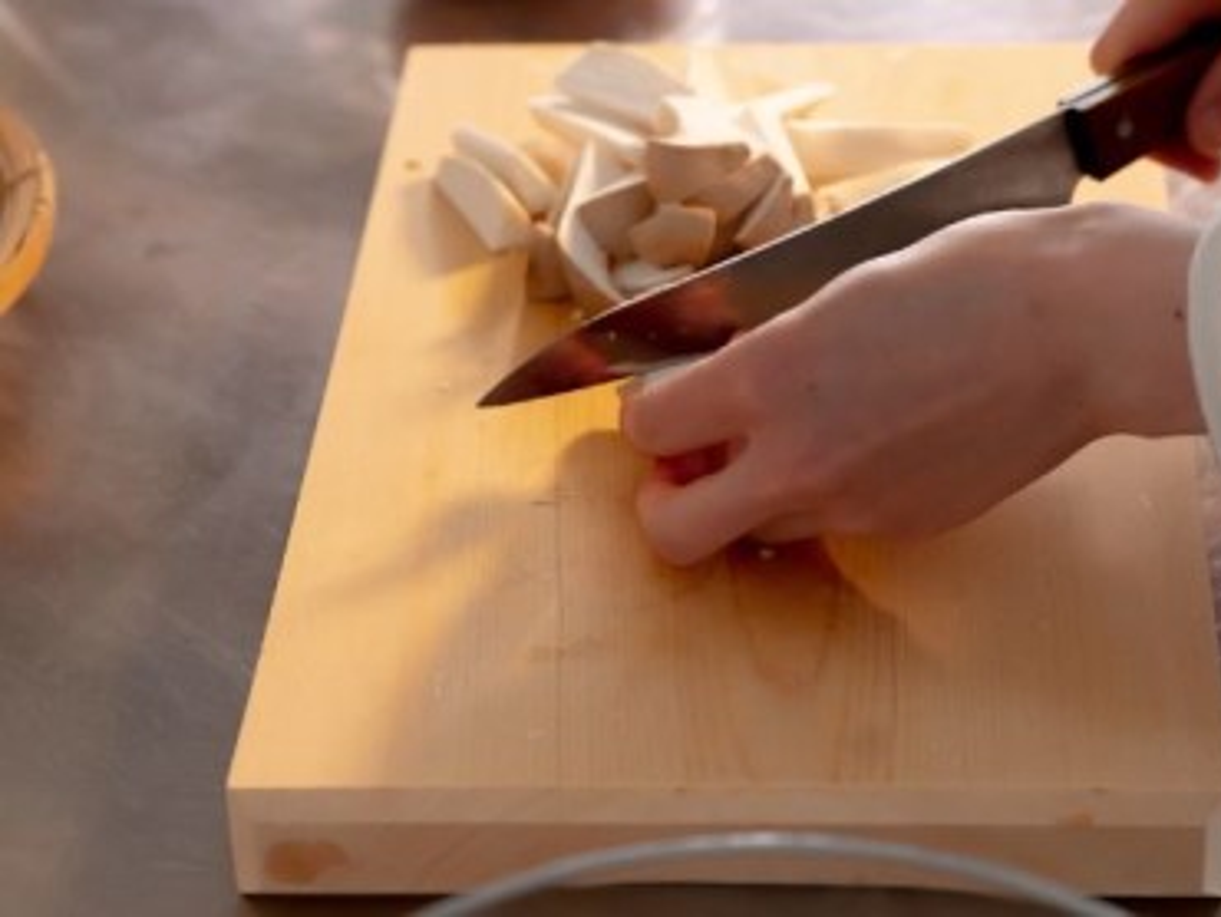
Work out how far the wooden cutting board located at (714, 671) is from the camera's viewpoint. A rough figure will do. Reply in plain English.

Around 1.1 metres.

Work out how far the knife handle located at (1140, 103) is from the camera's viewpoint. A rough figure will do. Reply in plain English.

Around 1.2 metres.

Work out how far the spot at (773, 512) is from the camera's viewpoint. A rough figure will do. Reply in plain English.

Around 1.1 metres.

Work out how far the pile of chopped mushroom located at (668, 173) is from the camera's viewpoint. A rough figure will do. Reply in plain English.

Around 1.2 metres.

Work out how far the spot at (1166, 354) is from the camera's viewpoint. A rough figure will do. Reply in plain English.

Around 1.1 metres.

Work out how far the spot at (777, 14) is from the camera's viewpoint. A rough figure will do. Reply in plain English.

Around 1.5 metres.

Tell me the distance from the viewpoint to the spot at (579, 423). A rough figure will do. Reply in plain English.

Somewhere near 1.2 metres.

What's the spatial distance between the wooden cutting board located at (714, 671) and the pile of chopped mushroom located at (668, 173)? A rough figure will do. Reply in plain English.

Approximately 0.2 metres.

